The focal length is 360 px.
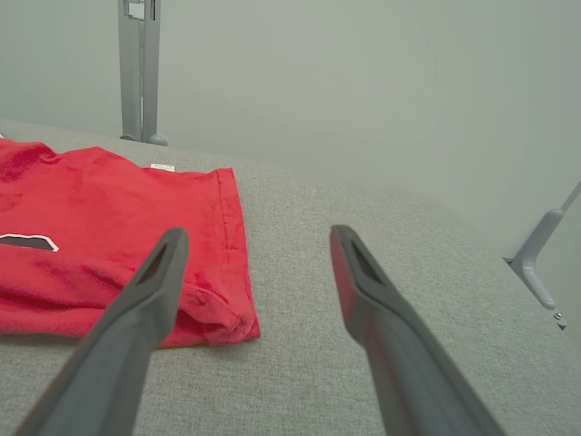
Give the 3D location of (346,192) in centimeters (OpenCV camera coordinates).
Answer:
(6.6, -3.1, 44.7)

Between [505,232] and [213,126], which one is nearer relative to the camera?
[213,126]

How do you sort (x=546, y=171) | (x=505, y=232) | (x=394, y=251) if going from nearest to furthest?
1. (x=394, y=251)
2. (x=546, y=171)
3. (x=505, y=232)

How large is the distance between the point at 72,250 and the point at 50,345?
0.074 metres

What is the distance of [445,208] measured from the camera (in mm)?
504

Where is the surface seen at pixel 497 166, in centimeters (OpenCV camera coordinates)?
(45.3, -11.5, 84.4)

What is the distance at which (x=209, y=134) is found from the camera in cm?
76.5

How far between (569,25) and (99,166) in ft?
2.760

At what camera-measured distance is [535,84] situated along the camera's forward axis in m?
0.749

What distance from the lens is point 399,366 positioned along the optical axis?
0.070 m

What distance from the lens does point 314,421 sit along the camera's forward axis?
0.202 m

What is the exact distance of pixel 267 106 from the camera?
29.07 inches

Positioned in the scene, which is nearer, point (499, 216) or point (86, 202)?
point (86, 202)

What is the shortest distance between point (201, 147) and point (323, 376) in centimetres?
64.9

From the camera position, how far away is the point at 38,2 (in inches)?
23.09

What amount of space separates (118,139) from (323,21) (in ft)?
1.458

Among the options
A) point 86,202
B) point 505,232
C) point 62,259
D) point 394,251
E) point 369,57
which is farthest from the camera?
point 505,232

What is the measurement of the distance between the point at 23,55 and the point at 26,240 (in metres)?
0.619

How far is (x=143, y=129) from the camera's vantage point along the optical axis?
742 millimetres

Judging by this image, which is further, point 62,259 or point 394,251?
point 394,251

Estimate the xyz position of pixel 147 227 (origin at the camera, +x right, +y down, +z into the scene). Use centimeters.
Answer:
(-11.2, 0.8, 27.0)

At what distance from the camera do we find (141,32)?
0.641 meters

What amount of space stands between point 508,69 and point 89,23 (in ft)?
2.638
